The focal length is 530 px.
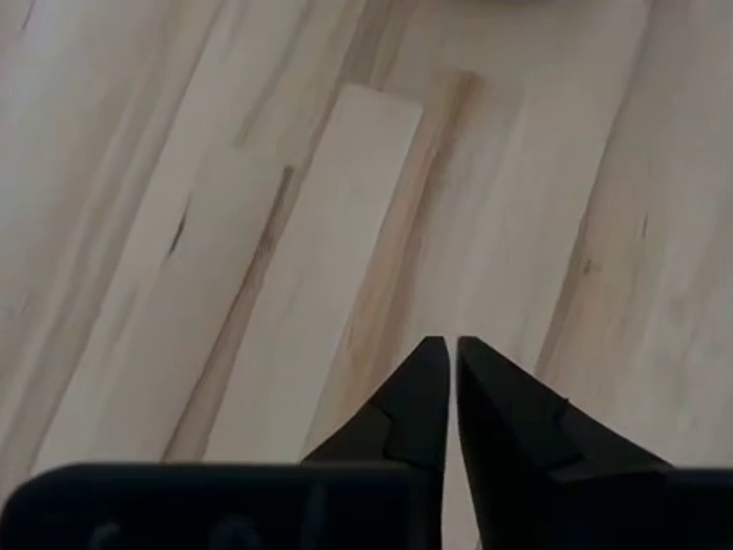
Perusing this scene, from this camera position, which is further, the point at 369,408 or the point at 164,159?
the point at 164,159

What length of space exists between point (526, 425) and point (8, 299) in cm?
26.8

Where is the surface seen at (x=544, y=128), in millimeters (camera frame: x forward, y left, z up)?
(257, -89, 73)

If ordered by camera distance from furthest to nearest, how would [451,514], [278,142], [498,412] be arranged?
1. [278,142]
2. [451,514]
3. [498,412]

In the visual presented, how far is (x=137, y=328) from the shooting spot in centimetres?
25.6

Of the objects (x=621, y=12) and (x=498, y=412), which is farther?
(x=621, y=12)

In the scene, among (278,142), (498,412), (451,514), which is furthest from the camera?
(278,142)

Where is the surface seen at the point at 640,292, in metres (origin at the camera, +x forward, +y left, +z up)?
(0.248, -0.135, -0.009)

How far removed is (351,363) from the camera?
0.250 metres

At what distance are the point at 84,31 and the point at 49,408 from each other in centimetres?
18.2

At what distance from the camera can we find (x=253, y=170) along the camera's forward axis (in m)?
0.261

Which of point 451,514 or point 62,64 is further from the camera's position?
point 62,64

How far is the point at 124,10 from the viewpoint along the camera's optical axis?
0.271 meters

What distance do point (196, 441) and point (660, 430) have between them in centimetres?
21.9

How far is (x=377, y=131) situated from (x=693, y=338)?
7.29 inches

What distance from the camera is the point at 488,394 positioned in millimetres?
78

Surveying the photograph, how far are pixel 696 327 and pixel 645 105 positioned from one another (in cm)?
11.4

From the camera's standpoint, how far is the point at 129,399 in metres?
0.253

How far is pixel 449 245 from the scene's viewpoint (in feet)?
0.832

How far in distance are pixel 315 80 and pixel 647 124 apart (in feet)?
0.552

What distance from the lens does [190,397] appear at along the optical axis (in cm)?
25.2

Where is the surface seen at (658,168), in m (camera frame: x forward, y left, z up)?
(0.253, -0.147, 0.053)

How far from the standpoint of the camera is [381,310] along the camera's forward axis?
0.826ft
